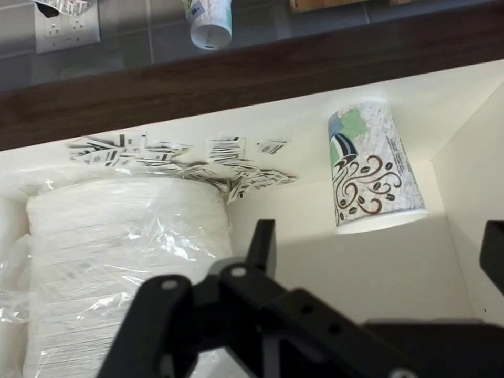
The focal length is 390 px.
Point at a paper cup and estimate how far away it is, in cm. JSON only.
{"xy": [376, 188], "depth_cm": 31.8}
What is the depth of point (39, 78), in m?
0.70
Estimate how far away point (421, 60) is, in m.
0.33
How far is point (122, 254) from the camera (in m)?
0.38
